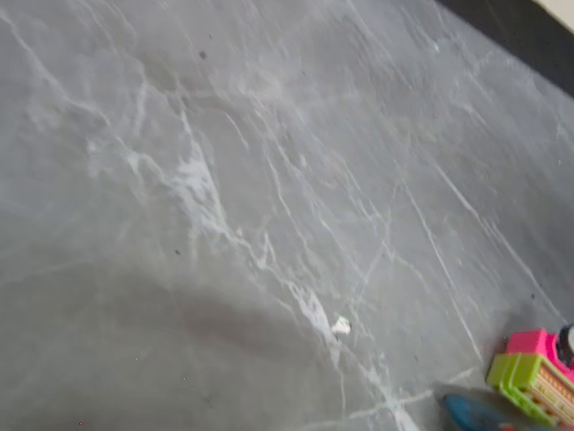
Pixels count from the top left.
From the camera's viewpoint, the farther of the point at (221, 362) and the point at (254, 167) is the point at (254, 167).
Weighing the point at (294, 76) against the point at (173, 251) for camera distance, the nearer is the point at (173, 251).
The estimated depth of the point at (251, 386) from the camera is 13.9 centimeters.
